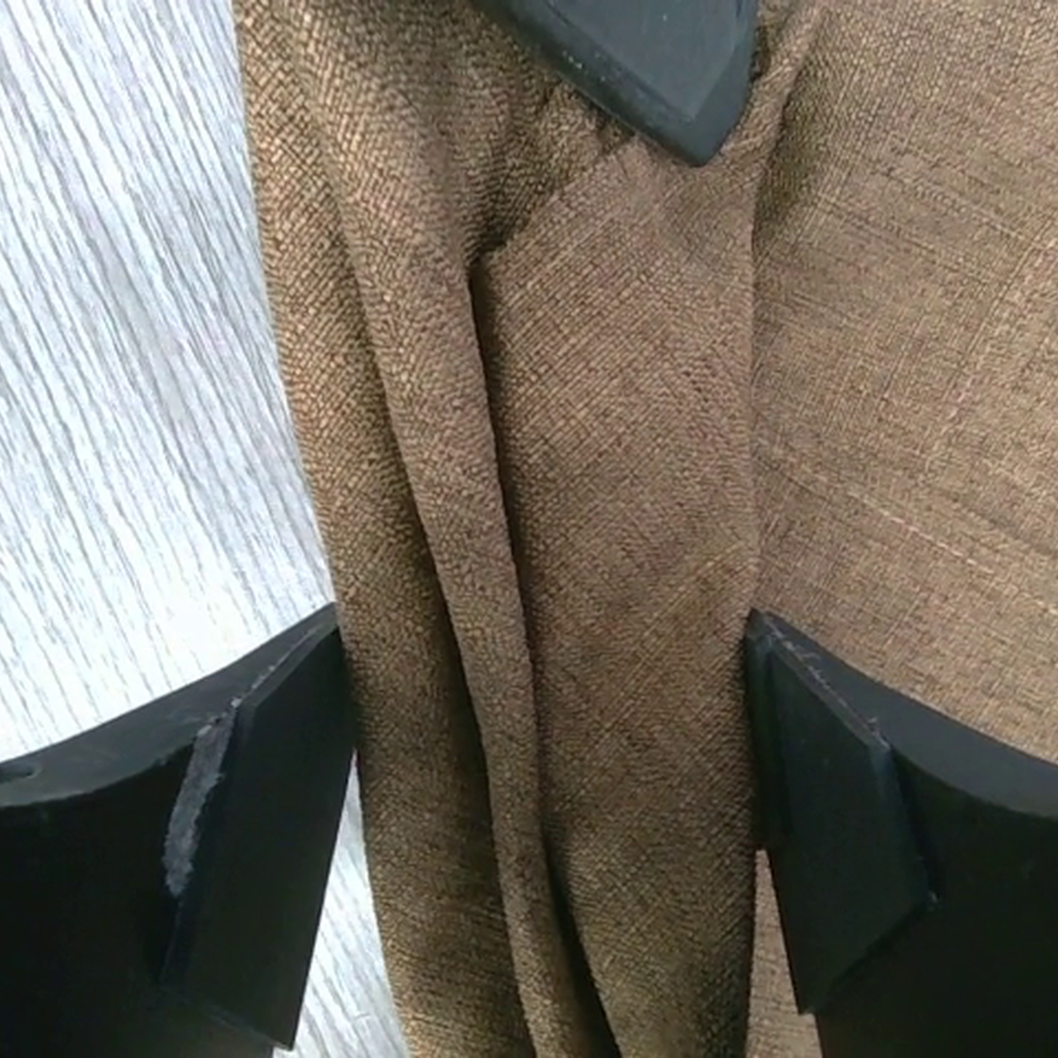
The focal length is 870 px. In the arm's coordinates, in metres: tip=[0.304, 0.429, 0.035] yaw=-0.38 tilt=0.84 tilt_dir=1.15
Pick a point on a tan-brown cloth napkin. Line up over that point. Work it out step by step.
Tan-brown cloth napkin: pixel (900, 375)
Going straight down, the gripper lands at: (546, 632)
Offset right in the picture ≈ 0.067 m
Offset up in the picture ≈ 0.046 m
Picture right, in the arm's axes = (cos(yaw), sin(yaw)) = (cos(-0.38), sin(-0.38)) = (0.929, -0.371)
Picture up, in the arm's axes = (-sin(yaw), cos(yaw)) = (0.371, 0.929)
Move = offset right · picture right + offset up · picture up = 0.067 · (0.929, -0.371) + 0.046 · (0.371, 0.929) = (0.079, 0.018) m
Target = tip + move = (0.304, 0.429) + (0.079, 0.018) = (0.383, 0.447) m
Distance to move = √(0.079² + 0.018²) = 0.081 m
Lined up before moving (within 0.02 m)? 0.081 ≥ 0.02, so no
